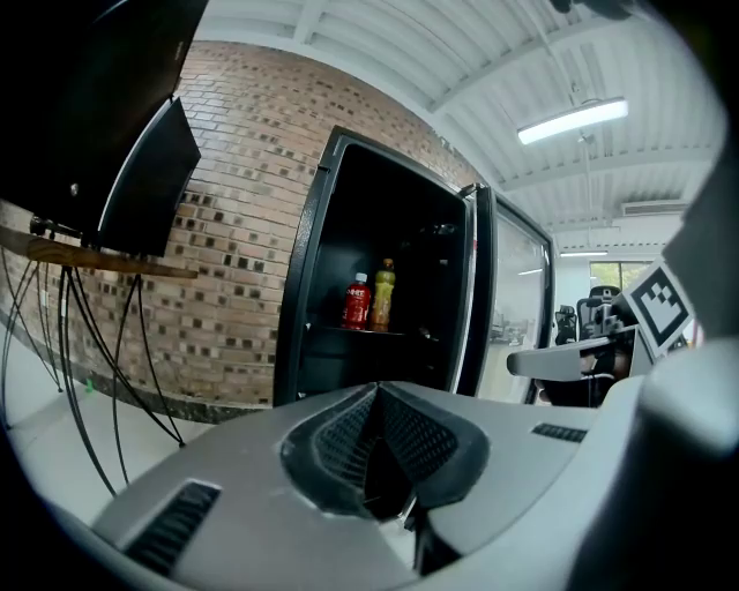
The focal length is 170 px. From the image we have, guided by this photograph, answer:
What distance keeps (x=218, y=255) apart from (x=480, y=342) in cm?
98.0

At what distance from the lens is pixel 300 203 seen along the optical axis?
779 millimetres

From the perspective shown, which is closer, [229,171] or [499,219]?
[499,219]

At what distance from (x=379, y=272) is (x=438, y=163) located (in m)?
1.604

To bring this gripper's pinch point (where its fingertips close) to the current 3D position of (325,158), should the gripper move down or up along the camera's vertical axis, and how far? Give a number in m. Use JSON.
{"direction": "up", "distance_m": 0.281}

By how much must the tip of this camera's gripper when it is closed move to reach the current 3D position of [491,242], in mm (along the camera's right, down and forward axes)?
(249, -161, 216)

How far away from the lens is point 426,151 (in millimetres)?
1327

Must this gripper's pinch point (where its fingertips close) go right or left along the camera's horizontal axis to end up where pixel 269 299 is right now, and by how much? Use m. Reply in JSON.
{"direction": "left", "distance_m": 0.477}

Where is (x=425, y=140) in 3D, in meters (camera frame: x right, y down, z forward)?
(0.514, -1.472, 1.321)

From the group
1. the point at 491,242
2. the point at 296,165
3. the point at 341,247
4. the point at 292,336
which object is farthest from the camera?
the point at 296,165

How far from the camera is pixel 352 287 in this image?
469 millimetres

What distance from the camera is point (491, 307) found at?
31.3cm

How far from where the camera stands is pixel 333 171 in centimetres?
25.6

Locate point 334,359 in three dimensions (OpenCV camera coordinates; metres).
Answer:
(-0.134, 0.238, 0.586)

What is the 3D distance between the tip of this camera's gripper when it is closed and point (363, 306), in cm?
35.5

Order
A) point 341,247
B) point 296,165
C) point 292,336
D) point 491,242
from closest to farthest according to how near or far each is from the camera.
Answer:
point 292,336, point 491,242, point 341,247, point 296,165

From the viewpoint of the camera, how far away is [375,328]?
20.58 inches

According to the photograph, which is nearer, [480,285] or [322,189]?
[322,189]

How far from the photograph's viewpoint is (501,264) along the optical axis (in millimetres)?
367

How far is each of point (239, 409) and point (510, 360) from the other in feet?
3.457

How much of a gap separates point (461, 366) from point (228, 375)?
0.942 meters

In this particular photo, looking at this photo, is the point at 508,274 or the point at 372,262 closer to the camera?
the point at 508,274

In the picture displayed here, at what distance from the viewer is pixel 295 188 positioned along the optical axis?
2.493ft

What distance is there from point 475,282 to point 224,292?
3.011 feet

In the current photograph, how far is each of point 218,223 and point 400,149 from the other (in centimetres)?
136.4

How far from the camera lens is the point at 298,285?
0.237 metres

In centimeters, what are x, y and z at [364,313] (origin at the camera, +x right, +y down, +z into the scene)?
(-2.1, 5.6, 46.4)
